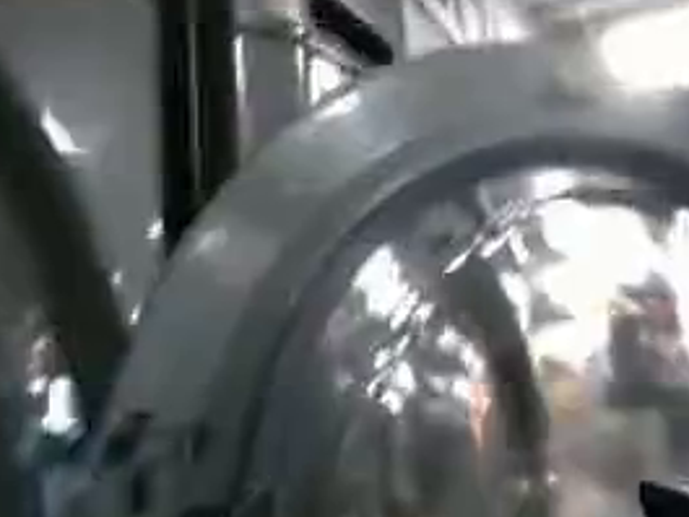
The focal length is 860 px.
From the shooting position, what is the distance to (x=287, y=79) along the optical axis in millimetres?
621

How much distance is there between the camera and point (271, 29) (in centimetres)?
62.2

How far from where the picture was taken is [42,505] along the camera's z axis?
384 millimetres

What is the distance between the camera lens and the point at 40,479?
15.16 inches

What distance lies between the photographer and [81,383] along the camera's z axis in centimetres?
41.5

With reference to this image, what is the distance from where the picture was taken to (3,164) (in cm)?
38.9

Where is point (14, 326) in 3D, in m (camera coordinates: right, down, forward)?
(-0.142, 0.030, 0.386)

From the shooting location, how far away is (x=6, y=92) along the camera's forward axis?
394 mm

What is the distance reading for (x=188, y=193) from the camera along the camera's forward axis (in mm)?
612

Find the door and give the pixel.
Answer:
(503, 307)
